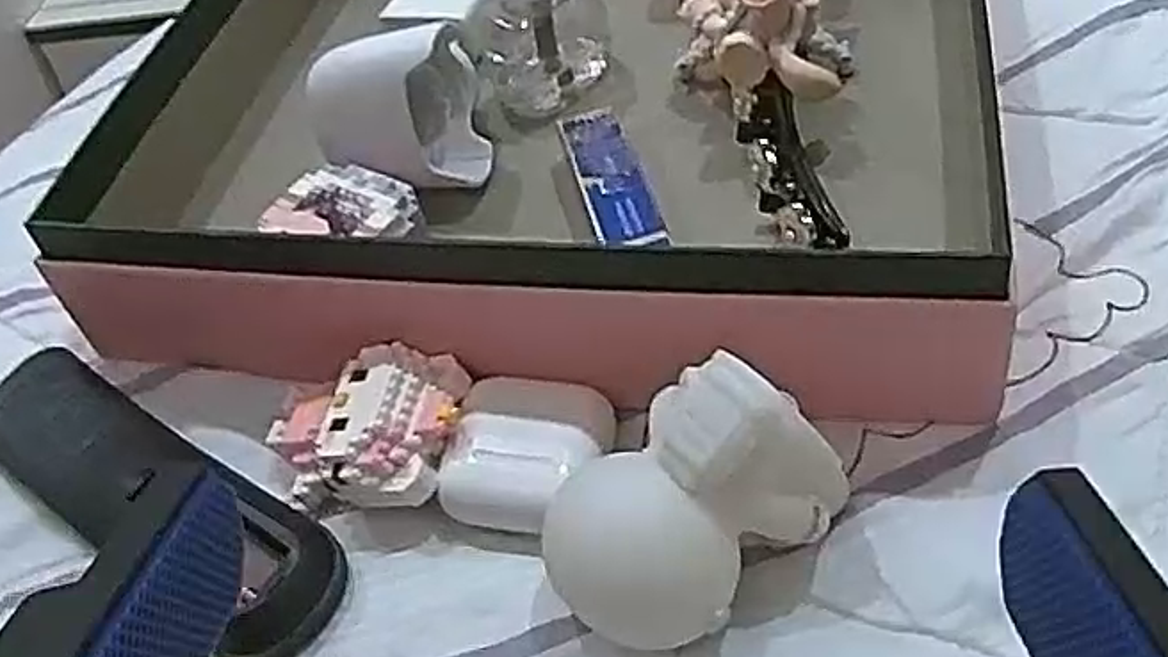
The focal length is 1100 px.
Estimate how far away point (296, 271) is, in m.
0.283
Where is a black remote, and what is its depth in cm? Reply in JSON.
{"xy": [57, 429], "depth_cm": 29.7}
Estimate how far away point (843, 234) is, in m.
0.310
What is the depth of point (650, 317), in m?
0.265
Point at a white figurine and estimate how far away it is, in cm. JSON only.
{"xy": [640, 549], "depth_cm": 22.4}
